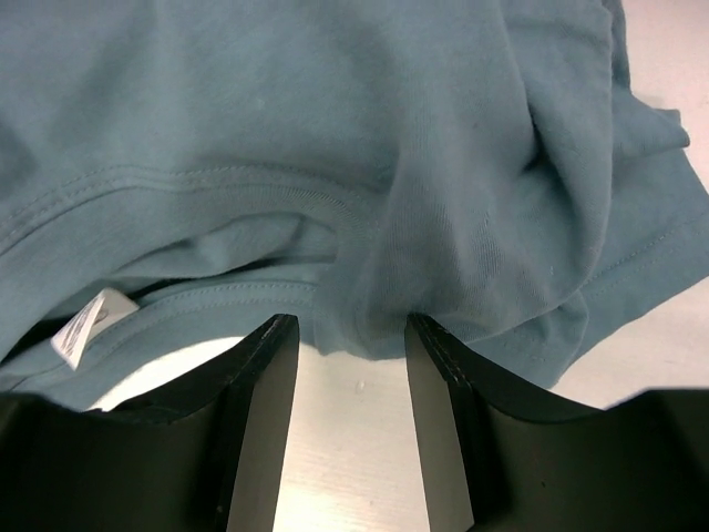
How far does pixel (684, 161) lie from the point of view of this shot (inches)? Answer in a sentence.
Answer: In camera coordinates, pixel (684, 161) has a depth of 6.8 inches.
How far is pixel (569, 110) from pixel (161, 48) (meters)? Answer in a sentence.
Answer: The Euclidean distance from pixel (569, 110) to pixel (161, 48) measures 0.111 meters.
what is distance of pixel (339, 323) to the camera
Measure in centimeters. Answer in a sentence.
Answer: From where the picture was taken, pixel (339, 323) is about 16.2 centimeters away.
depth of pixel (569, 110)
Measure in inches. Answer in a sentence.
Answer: The depth of pixel (569, 110) is 4.8 inches.
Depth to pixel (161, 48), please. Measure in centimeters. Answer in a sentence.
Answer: From the lens, pixel (161, 48) is about 10.8 centimeters away.
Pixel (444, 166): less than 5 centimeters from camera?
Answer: No.
